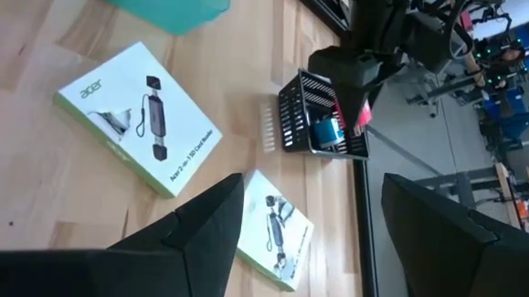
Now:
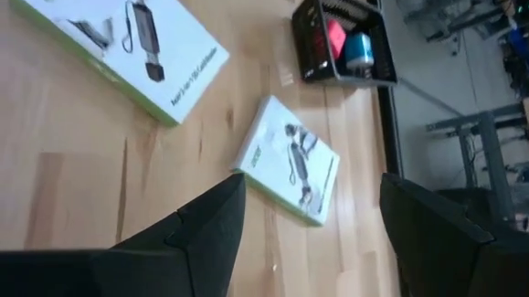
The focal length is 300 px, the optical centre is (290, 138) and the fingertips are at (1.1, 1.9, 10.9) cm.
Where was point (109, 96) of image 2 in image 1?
[119, 173]
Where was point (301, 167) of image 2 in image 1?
[277, 235]
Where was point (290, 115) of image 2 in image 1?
[270, 187]
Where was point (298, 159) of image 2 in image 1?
[275, 227]
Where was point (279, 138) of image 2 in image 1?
[259, 208]
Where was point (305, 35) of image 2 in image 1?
[288, 112]
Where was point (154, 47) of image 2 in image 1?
[162, 132]
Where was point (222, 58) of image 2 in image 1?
[216, 138]
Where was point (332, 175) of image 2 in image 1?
[305, 242]
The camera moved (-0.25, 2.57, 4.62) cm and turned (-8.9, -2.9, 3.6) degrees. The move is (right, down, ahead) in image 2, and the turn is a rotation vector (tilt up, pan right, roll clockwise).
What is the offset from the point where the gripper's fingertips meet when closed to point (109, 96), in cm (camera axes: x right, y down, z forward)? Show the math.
Match in image 1: (119, 173)
Lens distortion: small
Corrected for the turn = (119, 173) rotated by (8.9, 2.9, -3.6) degrees = (141, 136)
Shift in y = 136 - 96 = 40 px
Pixels from centre = 136 - 138 = -2 px
Depth = (focal length · move down - pixels from centre · move ahead) / shift = (300 · 2.57 - (-2) · 4.62) / 40 = (771 - (-9.24)) / 40 = 780.24 / 40 = 19.5 cm
Right of the camera ≈ -12.0 cm
Down from the camera ≈ -2.8 cm
From the fingertips = (right, down, depth) - fingertips = (-12.0, -2.8, 19.5) - (1.1, 1.9, 10.9) = (-13.1, -4.7, 8.6) cm
Between the fingers? no
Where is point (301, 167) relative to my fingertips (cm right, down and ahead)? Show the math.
Match in image 1: (277, 235)
Lens distortion: small
Corrected for the turn = (277, 235) rotated by (8.9, 2.9, -3.6) degrees = (297, 186)
Shift in y = 186 - 167 = 19 px
Pixels from centre = 186 - 138 = 48 px
Depth = (focal length · move down - pixels from centre · move ahead) / shift = (300 · 2.57 - 48 · 4.62) / 19 = (771 - 221.76) / 19 = 549.24 / 19 = 28.9 cm
Right of the camera = (x - centre x) · depth / focal length = (301 - 290) · 28.9 / 300 = 1.1 cm
Down from the camera = (y - centre y) · depth / focal length = (167 - 138) · 28.9 / 300 = 2.8 cm
From the fingertips = (right, down, depth) - fingertips = (1.1, 2.8, 28.9) - (1.1, 1.9, 10.9) = (0.0, 0.9, 18.0) cm
Between the fingers? no
